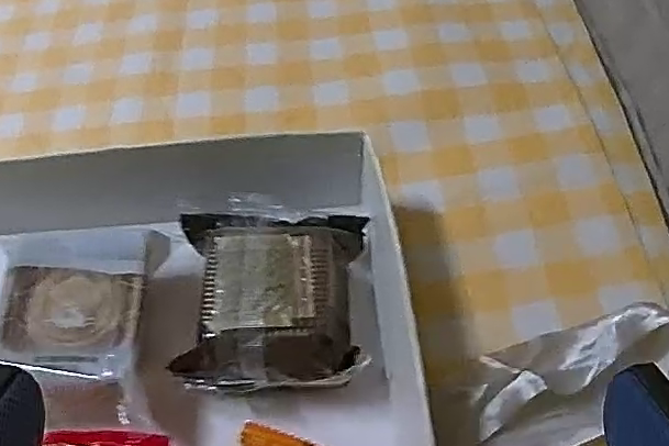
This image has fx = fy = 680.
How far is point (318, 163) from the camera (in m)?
0.304
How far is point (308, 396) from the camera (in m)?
0.264
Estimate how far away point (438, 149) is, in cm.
34.2
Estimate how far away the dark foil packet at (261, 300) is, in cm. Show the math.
Actual size ≈ 6.0 cm
Edges: (199, 297), (350, 305)
Size in the image = √((350 − 199)² + (305 − 297)²) = 151 px
Depth = focal length × actual size ÷ size in the image = 680 × 6.0 ÷ 151 = 27.0 cm
